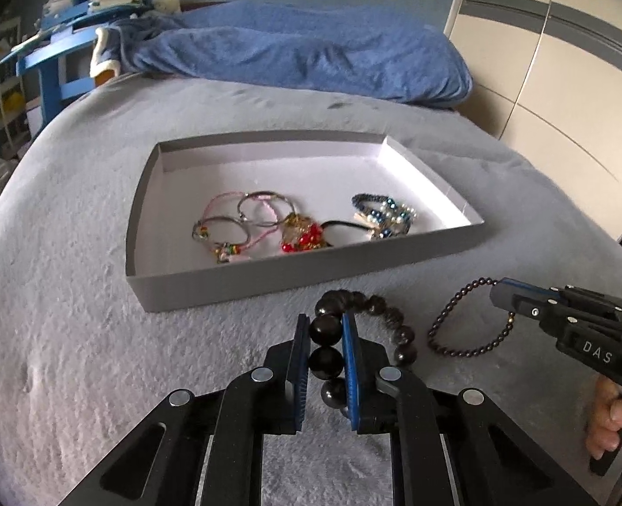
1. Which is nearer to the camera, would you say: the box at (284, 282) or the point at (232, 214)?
The box at (284, 282)
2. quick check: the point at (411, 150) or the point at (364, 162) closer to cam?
The point at (364, 162)
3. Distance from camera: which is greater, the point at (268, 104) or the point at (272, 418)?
The point at (268, 104)
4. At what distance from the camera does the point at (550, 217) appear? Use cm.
36.9 cm
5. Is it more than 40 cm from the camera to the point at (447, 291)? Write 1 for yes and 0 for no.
0
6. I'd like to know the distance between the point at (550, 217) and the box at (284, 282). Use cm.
52.3 cm
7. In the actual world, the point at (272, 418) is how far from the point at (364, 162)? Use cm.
32.5 cm
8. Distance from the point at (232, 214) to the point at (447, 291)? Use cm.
19.1 cm
